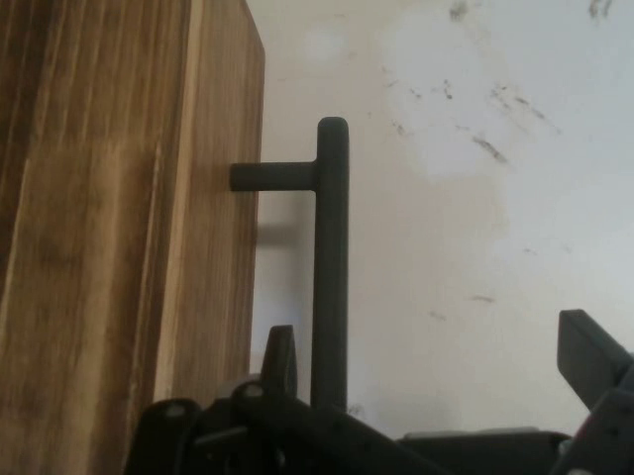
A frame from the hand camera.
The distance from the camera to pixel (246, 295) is 31.0 cm.
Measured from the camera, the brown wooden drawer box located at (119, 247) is 20.2 cm away.
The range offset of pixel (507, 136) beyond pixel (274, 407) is 22.2 cm.
